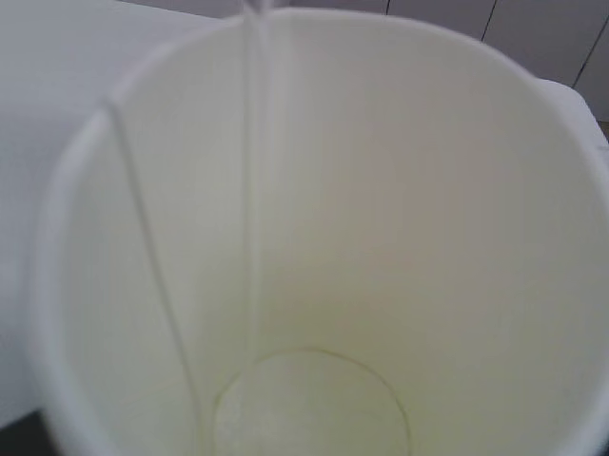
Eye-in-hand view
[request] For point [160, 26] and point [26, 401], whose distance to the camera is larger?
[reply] Point [160, 26] is further away.
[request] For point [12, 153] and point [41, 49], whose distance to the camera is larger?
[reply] Point [41, 49] is further away.
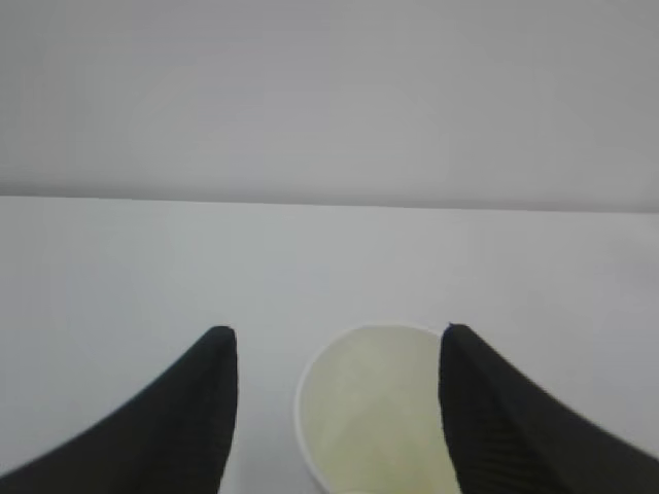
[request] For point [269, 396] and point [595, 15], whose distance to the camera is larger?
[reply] Point [595, 15] is further away.
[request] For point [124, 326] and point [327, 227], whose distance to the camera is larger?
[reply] Point [327, 227] is further away.
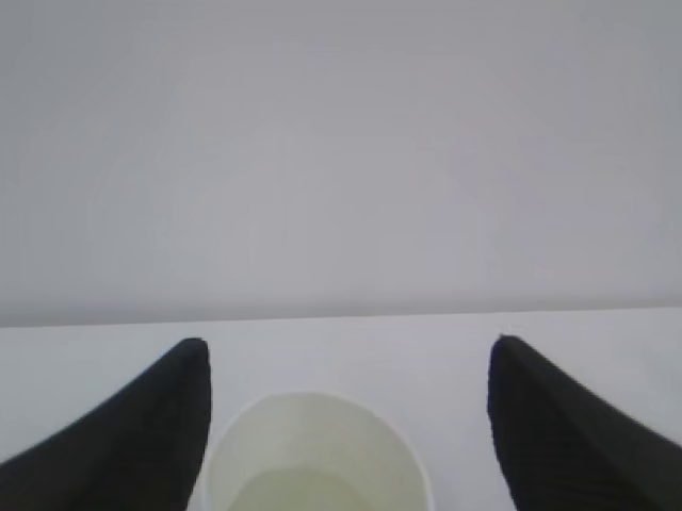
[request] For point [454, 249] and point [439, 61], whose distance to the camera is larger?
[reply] Point [454, 249] is further away.
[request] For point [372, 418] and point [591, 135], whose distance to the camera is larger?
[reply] Point [591, 135] is further away.
